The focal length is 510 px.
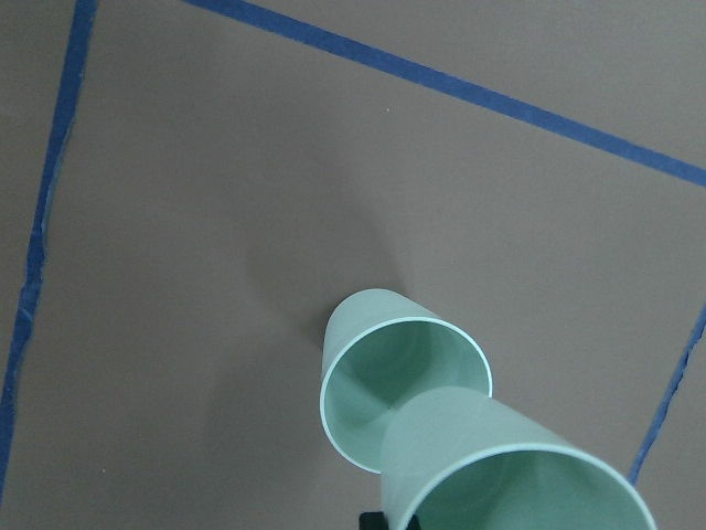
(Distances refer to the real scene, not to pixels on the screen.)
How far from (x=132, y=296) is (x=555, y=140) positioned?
0.253m

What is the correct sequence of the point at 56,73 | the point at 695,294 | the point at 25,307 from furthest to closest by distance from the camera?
the point at 695,294 > the point at 25,307 > the point at 56,73

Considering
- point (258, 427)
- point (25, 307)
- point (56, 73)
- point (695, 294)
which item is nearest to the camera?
point (56, 73)

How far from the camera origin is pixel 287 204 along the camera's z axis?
0.280m

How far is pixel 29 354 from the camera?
0.278 meters

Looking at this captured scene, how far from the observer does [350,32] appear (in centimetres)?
26.4

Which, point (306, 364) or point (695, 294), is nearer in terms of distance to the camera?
point (306, 364)

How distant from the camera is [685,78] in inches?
11.70

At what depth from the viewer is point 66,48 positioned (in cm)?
24.7

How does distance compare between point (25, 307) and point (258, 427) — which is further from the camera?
point (258, 427)

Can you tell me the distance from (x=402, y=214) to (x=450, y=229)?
0.100 feet

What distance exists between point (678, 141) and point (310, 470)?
0.301 meters

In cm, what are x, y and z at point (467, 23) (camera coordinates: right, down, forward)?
(6.1, -12.9, 27.2)

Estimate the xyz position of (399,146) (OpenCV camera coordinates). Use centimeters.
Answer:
(2.6, -6.6, 28.2)

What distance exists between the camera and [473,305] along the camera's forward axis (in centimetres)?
31.1

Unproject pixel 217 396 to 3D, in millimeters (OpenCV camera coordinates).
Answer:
(-79, 76, 300)

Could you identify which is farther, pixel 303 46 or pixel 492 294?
pixel 492 294

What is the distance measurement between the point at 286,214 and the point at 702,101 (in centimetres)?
25.4

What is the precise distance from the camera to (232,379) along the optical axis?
299 millimetres

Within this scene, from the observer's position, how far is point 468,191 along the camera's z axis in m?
0.293

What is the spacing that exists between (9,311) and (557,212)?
1.021 feet

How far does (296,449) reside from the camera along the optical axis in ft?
1.036

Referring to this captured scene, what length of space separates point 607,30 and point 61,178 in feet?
0.995
